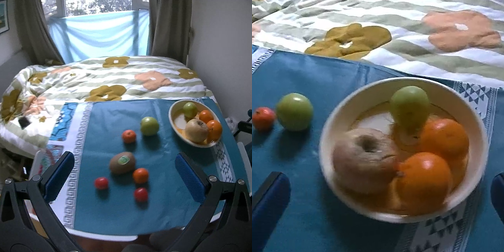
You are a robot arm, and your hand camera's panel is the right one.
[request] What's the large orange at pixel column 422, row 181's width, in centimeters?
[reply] 5.4
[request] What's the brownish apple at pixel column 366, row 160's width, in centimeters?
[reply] 6.8
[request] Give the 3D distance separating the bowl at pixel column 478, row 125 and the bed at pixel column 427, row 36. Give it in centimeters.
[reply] 55.2
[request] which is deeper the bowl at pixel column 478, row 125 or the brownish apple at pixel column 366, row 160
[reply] bowl
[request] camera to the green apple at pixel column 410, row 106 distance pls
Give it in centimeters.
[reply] 28.6
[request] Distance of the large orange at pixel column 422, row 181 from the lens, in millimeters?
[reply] 207
